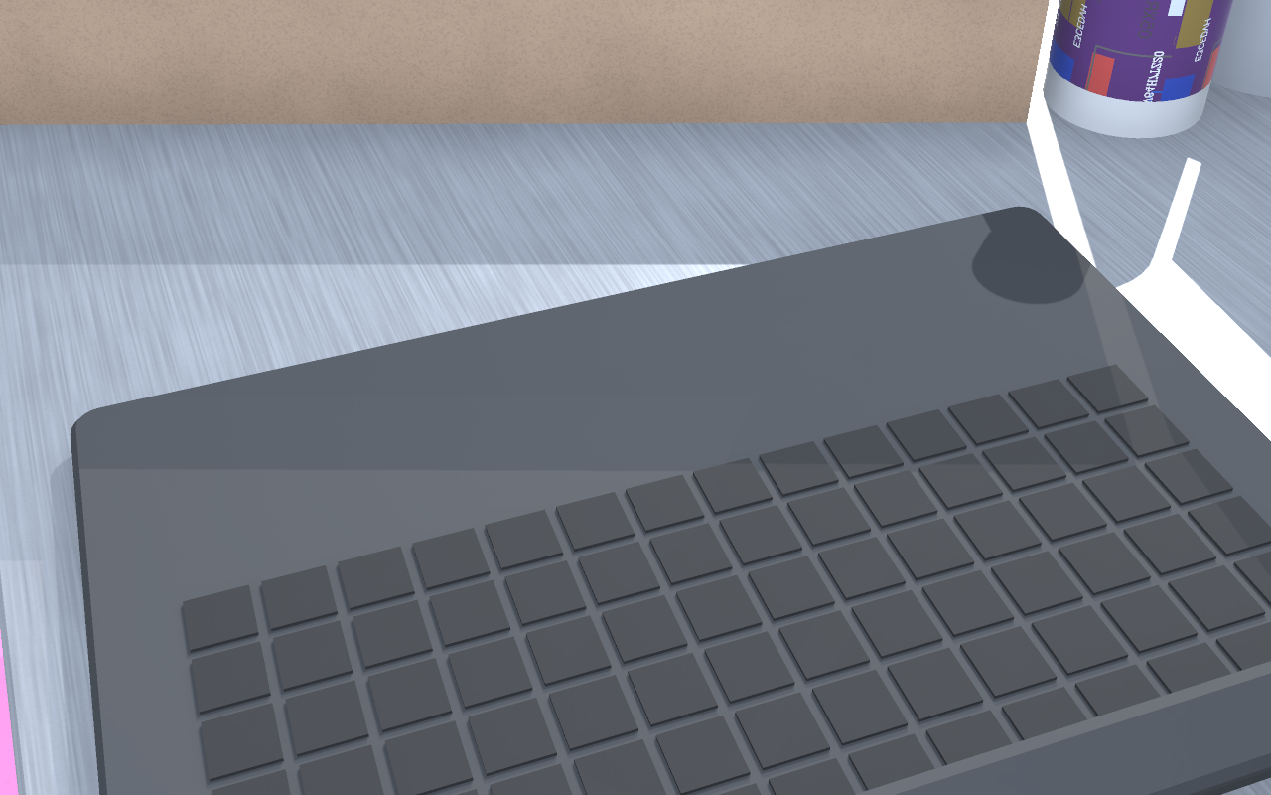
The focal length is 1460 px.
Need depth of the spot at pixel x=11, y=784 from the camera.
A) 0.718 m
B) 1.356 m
B)
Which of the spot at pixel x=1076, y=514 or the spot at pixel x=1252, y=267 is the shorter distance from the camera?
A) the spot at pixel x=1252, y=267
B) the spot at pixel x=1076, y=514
B)
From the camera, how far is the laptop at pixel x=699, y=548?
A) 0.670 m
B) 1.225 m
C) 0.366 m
C)
